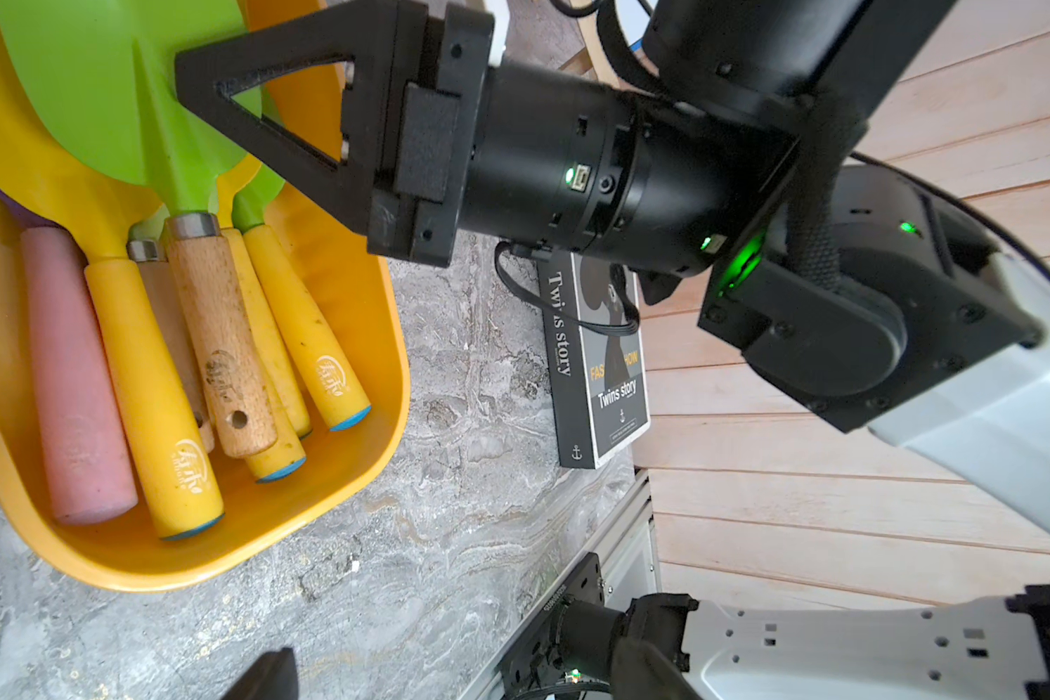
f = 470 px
Suppose a sheet of paper hides the photo's right half. Would most of the green shovel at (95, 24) be hidden? -> no
Is the pixel column number of the pink handle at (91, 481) lower than that of the image's centre column? -> yes
Scanning sideways across the image, starting from which edge, right or left, would the pink handle turn up sooner? -> left
Should a centred tool travel towards or away from the right side of the frame to grab the green shovel? -> away from
Trimming the picture strip by strip from its top, does the pink handle survive longer than the green shovel? -> yes
